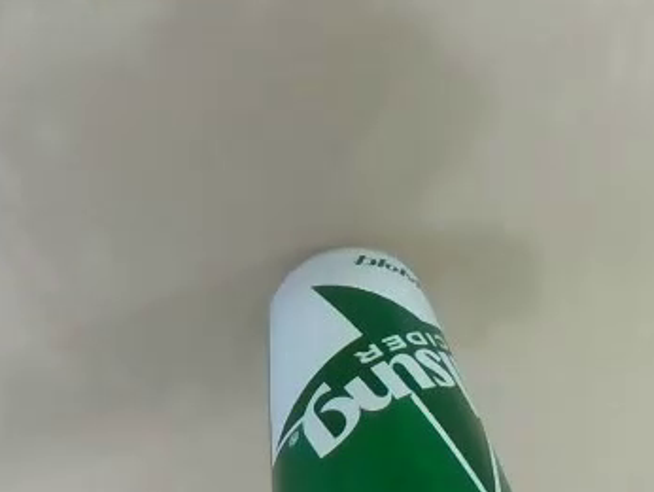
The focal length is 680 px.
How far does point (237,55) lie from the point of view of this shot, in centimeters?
19.2 centimeters
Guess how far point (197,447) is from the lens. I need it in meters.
0.244 meters
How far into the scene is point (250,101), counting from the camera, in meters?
0.198 meters
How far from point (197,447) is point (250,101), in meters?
0.128 meters
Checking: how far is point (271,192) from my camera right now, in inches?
8.2 inches
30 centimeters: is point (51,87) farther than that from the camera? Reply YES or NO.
NO
